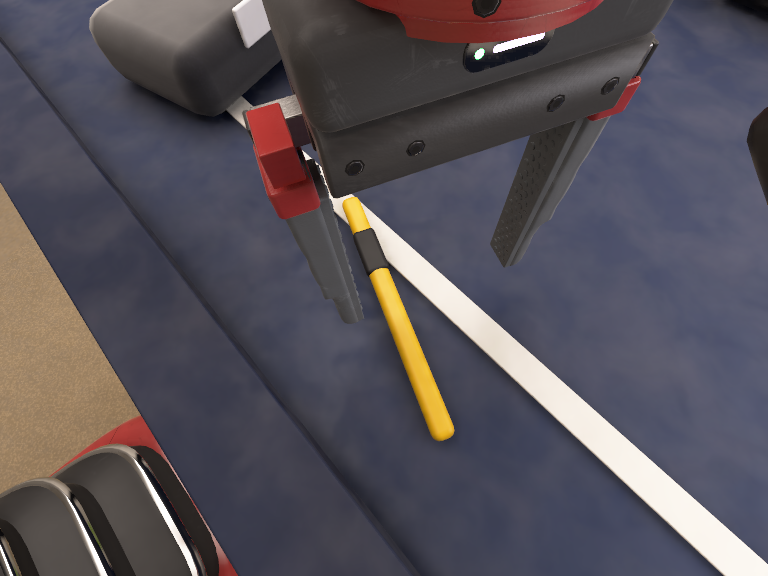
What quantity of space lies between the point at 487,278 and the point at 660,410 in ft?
0.41

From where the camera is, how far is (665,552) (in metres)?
0.19

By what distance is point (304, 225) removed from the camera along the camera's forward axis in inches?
4.49

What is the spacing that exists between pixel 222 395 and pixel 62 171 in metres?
0.22

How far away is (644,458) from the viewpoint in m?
0.21

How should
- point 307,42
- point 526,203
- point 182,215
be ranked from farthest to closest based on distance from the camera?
point 182,215 > point 526,203 > point 307,42

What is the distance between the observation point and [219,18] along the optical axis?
29.6cm

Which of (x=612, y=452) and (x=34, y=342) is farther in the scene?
(x=34, y=342)

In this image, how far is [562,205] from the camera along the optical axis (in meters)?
0.28

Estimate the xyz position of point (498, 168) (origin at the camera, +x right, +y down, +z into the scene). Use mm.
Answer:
(91, -95, 300)

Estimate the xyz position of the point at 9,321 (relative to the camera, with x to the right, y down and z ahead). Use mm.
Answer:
(-1061, 95, 1066)

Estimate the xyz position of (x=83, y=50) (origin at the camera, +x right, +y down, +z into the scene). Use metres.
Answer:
(-0.303, -0.240, 0.380)

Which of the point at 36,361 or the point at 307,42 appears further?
the point at 36,361

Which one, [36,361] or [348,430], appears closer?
[348,430]

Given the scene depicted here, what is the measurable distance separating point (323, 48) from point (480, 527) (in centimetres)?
22.4

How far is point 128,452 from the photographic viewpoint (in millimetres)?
658

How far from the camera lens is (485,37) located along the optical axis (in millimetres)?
61

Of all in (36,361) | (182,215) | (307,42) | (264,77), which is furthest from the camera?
(36,361)

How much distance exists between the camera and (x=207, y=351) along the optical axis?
0.22 meters

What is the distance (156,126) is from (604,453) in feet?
1.37

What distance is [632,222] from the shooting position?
0.28m

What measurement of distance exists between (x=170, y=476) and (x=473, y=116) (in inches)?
31.27

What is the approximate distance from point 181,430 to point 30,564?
0.56m
